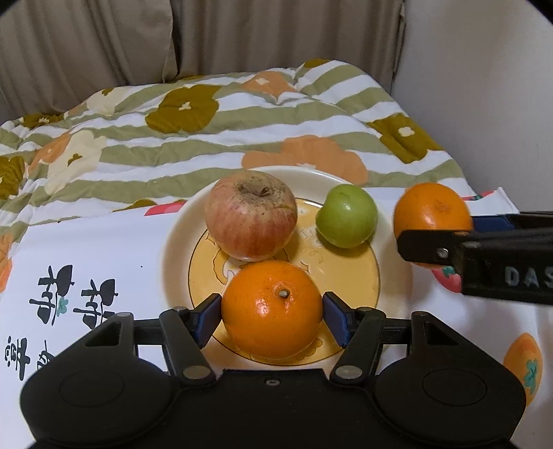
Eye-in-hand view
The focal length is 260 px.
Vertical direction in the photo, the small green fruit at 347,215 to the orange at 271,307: down.
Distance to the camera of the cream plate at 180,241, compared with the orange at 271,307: farther.
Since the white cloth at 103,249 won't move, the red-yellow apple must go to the left in the image to meet it.
